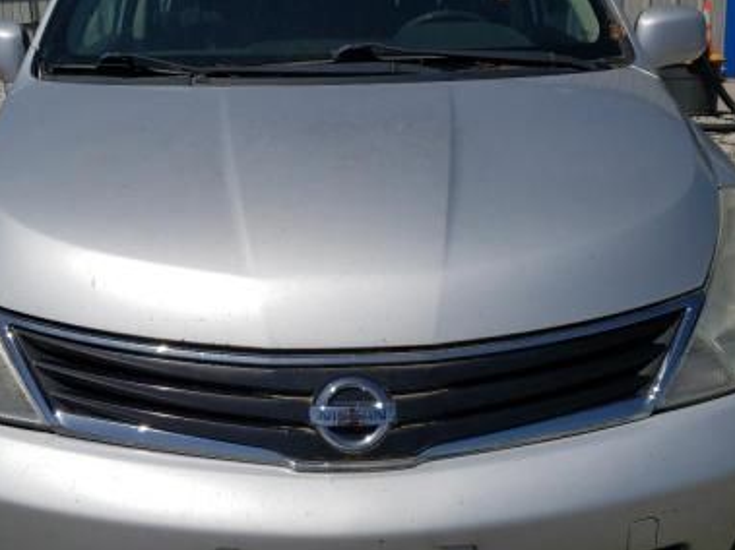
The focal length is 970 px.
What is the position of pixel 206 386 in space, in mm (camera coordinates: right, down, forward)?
(-227, 157, 1367)

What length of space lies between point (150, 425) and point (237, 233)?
316mm

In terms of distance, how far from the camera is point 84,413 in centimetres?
140

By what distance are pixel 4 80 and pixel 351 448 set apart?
161 centimetres

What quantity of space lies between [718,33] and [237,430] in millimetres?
10266

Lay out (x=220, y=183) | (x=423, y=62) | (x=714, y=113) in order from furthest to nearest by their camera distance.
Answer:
(x=714, y=113), (x=423, y=62), (x=220, y=183)

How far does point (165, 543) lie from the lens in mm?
1303

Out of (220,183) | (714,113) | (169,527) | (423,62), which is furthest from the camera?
(714,113)

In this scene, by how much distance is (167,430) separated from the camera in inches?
53.7

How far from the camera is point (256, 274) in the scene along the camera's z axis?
140 centimetres

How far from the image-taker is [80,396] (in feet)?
4.62

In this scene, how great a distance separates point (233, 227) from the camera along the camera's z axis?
1.49m

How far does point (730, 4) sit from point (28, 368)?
1006 cm

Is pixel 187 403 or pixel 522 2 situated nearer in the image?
pixel 187 403

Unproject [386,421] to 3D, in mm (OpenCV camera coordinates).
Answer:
(26, 200, 1329)

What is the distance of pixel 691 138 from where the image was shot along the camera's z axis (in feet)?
6.29

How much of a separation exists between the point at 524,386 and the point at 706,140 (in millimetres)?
936

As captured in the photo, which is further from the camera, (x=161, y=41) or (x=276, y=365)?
(x=161, y=41)

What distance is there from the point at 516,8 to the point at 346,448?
1.57 m

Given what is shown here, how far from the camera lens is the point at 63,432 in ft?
4.53

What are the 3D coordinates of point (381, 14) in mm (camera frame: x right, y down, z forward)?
(33, -643, 2399)

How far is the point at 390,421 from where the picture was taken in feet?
4.36

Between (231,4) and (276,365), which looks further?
(231,4)
